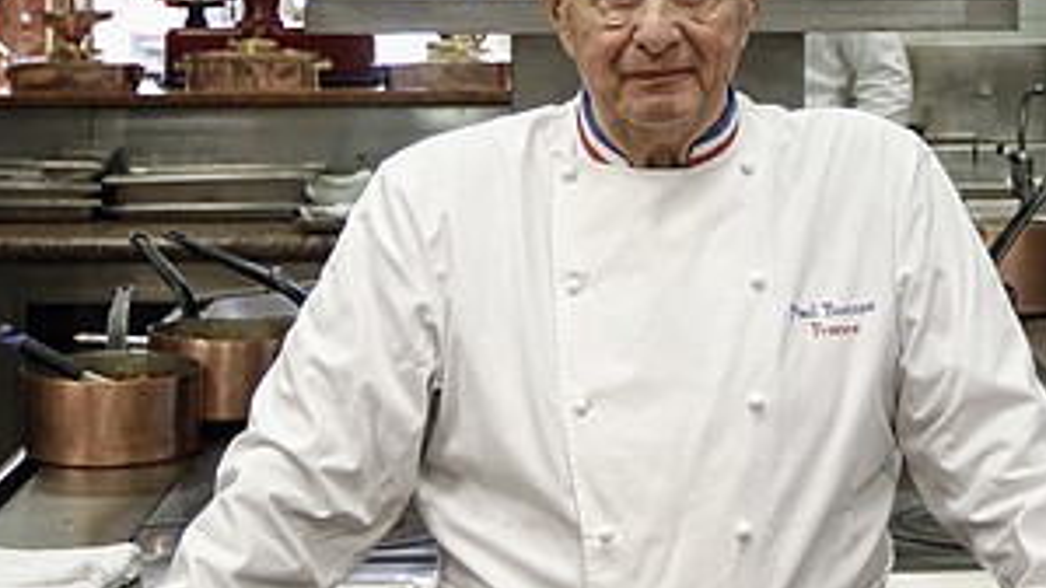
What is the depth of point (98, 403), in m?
3.305
